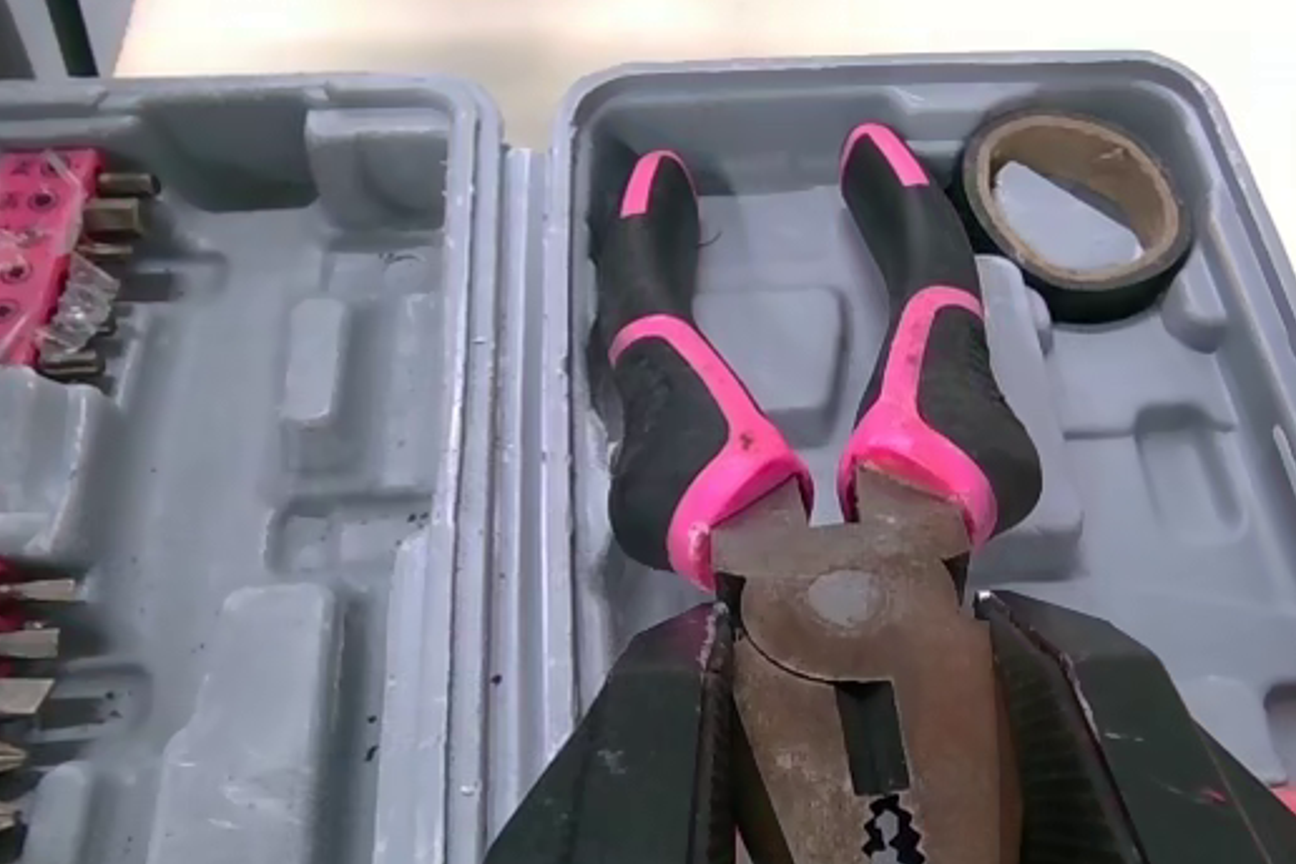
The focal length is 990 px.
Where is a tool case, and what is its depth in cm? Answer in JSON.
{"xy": [320, 498], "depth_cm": 14.6}
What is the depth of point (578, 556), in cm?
13.9
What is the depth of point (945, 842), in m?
0.072
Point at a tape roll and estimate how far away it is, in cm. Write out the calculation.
Position in the image: (1073, 149)
Opposite edges: (993, 118), (1160, 295)
Size in the image = √((1160 - 993)² + (295 - 118)²) = 243 px
True size ≈ 4.4 cm
Distance from the camera = focal length × true size / size in the image = 990 × 4.4 / 243 = 17.9 cm
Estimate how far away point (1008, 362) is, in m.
0.155
